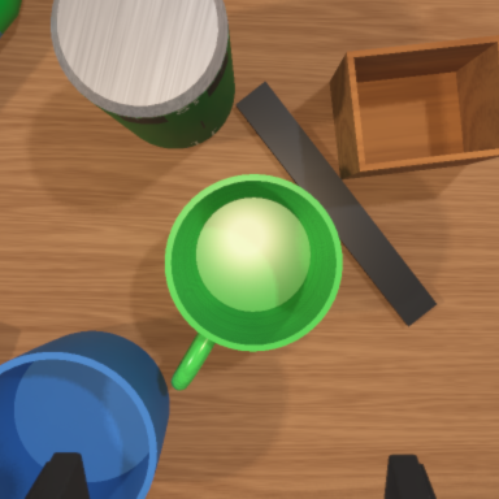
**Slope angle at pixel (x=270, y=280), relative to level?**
0°.

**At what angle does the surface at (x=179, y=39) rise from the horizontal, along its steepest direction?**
0°.

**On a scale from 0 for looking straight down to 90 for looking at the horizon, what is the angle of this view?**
3°.

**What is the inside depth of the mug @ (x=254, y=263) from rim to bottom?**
2.6 in.

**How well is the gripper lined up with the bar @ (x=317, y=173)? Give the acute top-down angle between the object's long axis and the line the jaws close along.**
52°.

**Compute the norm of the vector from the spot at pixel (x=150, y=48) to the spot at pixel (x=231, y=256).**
5.6 in.

